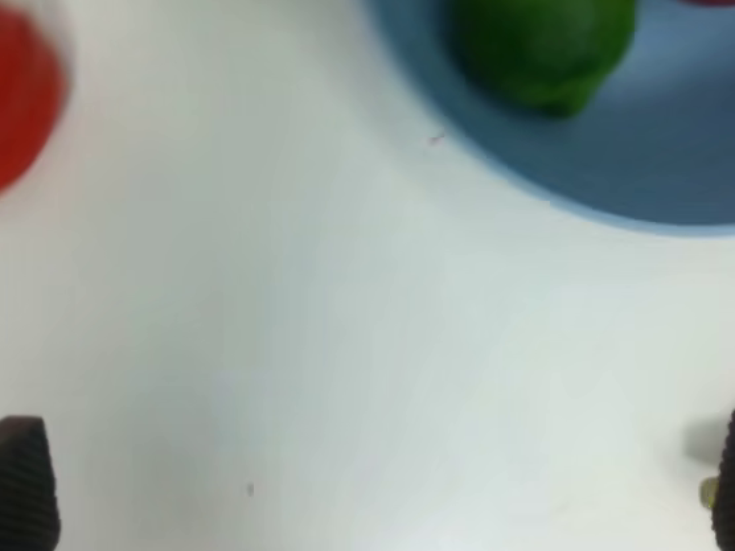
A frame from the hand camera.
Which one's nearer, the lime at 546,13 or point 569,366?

lime at 546,13

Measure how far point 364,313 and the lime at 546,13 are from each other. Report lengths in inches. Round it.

5

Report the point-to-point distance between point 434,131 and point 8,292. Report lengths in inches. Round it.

7

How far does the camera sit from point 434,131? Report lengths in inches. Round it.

12

